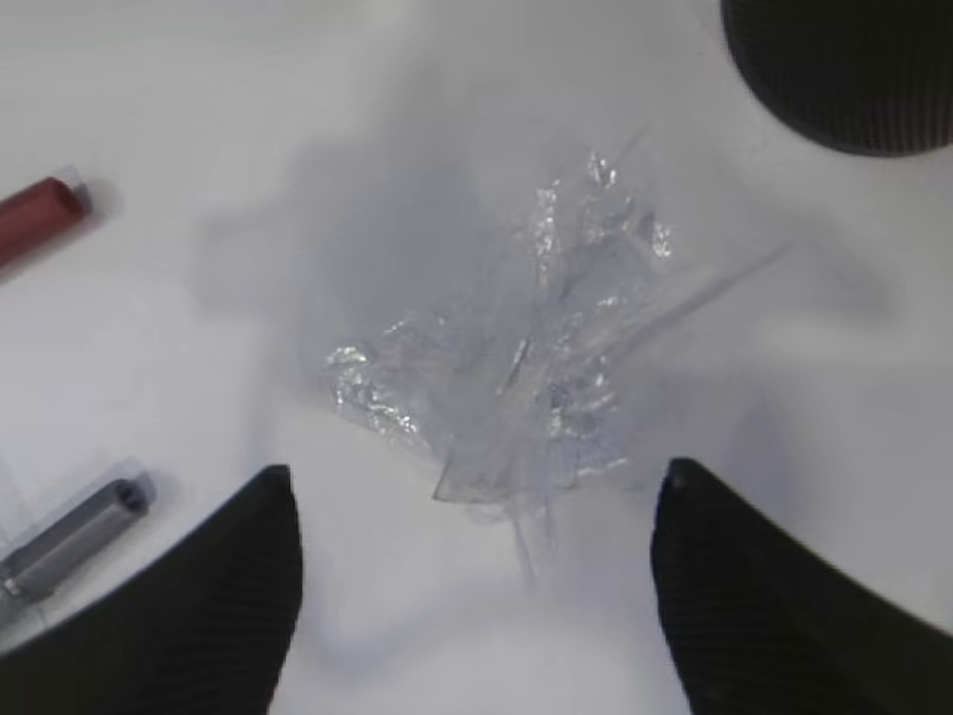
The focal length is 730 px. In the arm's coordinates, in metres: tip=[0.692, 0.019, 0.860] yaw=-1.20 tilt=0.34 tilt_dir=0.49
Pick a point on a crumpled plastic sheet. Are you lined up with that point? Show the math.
Crumpled plastic sheet: pixel (521, 373)
Spot straight below the gripper: (477, 409)
Gap right in the picture ≈ 0.011 m
Gap up in the picture ≈ 0.010 m
Picture right, in the arm's axes = (cos(yaw), sin(yaw)) = (cos(-1.20), sin(-1.20)) = (0.362, -0.932)
Picture up, in the arm's axes = (-sin(yaw), cos(yaw)) = (0.932, 0.362)
Move = gap right × picture right + gap up × picture up = 0.011 × (0.362, -0.932) + 0.010 × (0.932, 0.362) = (0.013, -0.007) m
New position = tip + move = (0.692, 0.019) + (0.013, -0.007) = (0.705, 0.012) m
Distance to move = √(0.013² + (-0.007)²) = 0.015 m
Lined up (within 0.02 m)? 0.015 < 0.02, so yes
